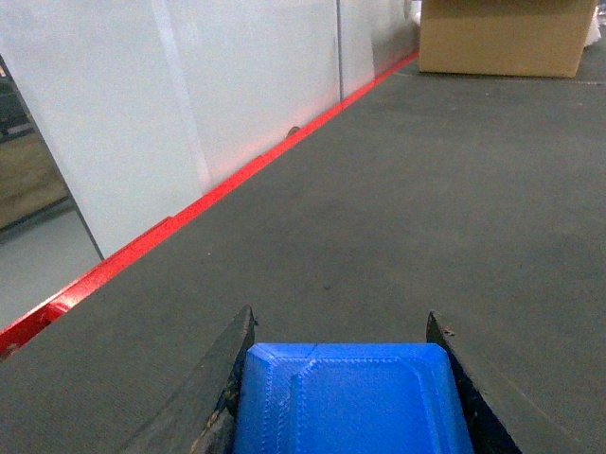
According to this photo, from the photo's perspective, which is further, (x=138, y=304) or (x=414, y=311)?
(x=138, y=304)

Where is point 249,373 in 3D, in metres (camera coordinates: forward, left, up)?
(0.073, 0.012, -0.027)

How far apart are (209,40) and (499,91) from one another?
31.74 inches

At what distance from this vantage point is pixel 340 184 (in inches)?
26.42

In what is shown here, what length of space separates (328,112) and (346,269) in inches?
25.90

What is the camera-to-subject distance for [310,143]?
2.780 ft

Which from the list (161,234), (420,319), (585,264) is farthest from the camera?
(161,234)

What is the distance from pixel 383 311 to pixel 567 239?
27.8cm

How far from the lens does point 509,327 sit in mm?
381

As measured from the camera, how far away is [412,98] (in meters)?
1.050

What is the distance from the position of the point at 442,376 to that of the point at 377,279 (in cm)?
39.0

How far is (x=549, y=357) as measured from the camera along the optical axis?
34.8cm

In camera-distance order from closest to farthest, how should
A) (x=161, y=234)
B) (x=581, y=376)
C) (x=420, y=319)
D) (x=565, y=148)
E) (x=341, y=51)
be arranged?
(x=581, y=376), (x=420, y=319), (x=161, y=234), (x=565, y=148), (x=341, y=51)

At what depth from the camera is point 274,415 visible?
0.219ft

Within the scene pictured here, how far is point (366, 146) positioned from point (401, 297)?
45.9 cm

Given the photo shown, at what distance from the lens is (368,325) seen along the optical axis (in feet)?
1.304

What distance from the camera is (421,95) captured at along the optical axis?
1.077 metres

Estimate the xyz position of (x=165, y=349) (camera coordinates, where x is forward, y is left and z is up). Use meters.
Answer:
(0.395, 0.155, -0.123)

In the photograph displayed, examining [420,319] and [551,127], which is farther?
[551,127]

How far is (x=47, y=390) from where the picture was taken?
0.364 m

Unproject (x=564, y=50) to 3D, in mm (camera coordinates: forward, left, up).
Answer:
(1053, -705, 514)

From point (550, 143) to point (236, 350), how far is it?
33.36 inches

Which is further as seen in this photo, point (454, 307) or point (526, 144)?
point (526, 144)
